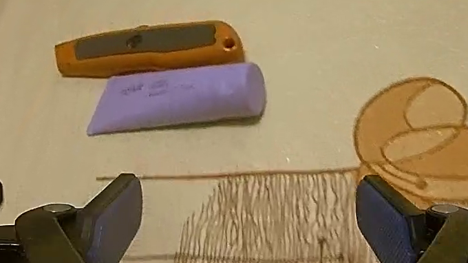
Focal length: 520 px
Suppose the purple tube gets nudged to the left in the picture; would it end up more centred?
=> no
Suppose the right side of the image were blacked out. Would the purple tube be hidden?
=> no
